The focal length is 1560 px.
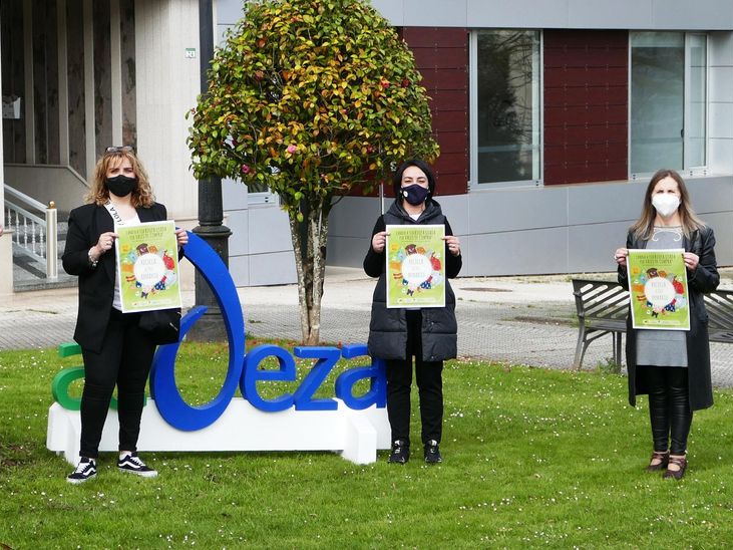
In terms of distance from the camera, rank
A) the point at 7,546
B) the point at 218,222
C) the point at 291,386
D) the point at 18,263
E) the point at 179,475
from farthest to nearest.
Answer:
the point at 18,263 → the point at 218,222 → the point at 291,386 → the point at 179,475 → the point at 7,546

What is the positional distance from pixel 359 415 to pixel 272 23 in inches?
177

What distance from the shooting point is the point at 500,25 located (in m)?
21.9

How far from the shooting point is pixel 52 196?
2162cm

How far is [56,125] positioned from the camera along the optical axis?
21.6 meters

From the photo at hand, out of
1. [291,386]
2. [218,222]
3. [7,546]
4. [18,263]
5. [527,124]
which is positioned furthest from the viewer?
[527,124]

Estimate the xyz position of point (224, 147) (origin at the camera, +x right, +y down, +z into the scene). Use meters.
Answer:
(-1.15, -1.03, 12.52)

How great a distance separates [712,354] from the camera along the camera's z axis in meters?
14.0

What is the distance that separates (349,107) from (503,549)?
5.80 m

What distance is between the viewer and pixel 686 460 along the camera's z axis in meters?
8.53

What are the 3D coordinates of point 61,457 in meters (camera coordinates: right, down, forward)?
(-1.67, 1.00, 8.46)

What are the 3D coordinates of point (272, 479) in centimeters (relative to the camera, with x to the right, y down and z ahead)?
(-49, 107, 814)

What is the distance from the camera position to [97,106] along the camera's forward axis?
20452 millimetres

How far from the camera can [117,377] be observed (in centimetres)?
802

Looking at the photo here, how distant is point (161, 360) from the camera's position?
8431mm

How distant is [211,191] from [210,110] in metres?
1.27

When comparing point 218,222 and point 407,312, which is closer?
point 407,312

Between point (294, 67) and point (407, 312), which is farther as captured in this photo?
point (294, 67)

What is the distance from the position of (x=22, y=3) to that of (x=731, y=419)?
14627 millimetres

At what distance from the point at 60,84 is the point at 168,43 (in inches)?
122

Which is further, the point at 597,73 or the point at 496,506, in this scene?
the point at 597,73

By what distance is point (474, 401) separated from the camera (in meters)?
10.7

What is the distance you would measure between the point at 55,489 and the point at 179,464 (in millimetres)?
905
